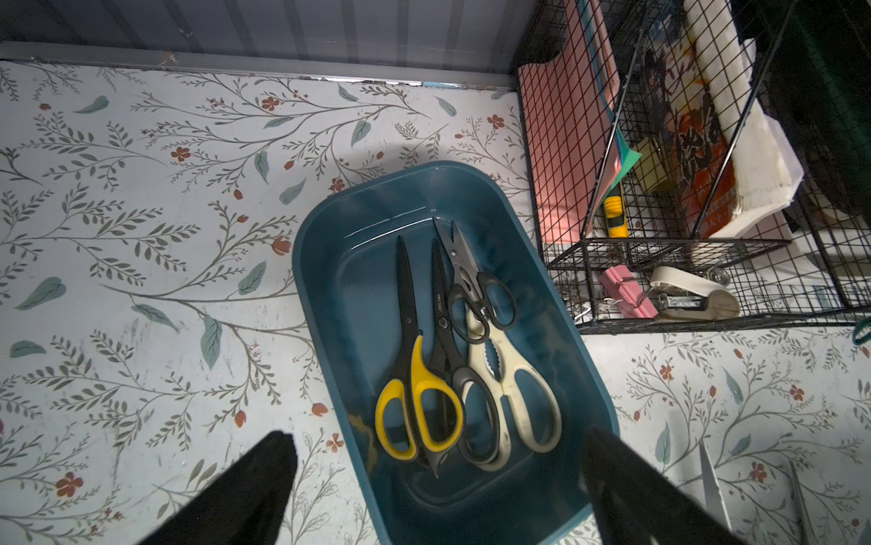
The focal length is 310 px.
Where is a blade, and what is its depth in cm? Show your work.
Position in the image: (403, 267)
Opposite edges: (398, 236), (410, 337)
Span in pixels = √((410 − 398)² + (337 − 236)²) = 102 px
True span ≈ 8.8 cm
Depth = focal length × true span / span in pixels = 310 × 8.8 / 102 = 26.7 cm
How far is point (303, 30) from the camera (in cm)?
33.5
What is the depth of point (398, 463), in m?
0.234
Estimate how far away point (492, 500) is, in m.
0.223
